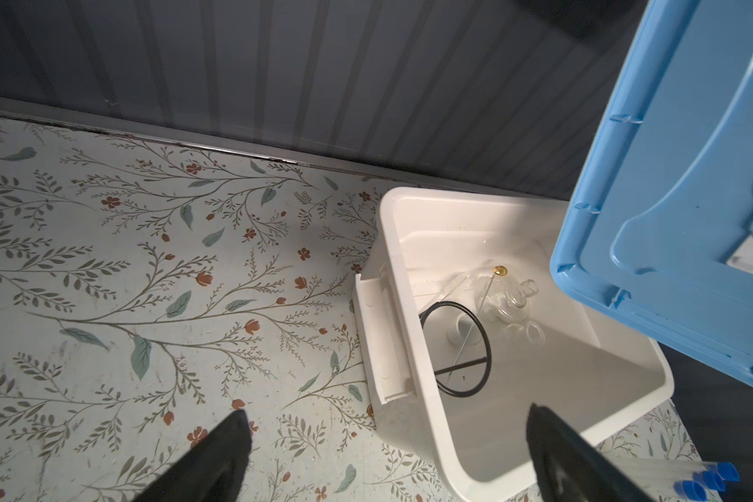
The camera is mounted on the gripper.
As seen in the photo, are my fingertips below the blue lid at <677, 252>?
yes
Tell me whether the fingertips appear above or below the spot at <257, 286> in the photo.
below
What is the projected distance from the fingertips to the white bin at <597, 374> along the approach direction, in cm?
19.0 cm
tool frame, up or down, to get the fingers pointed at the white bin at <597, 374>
down
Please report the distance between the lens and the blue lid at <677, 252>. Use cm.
22.7 cm
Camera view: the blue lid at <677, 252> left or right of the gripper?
right
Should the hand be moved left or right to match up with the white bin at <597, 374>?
right
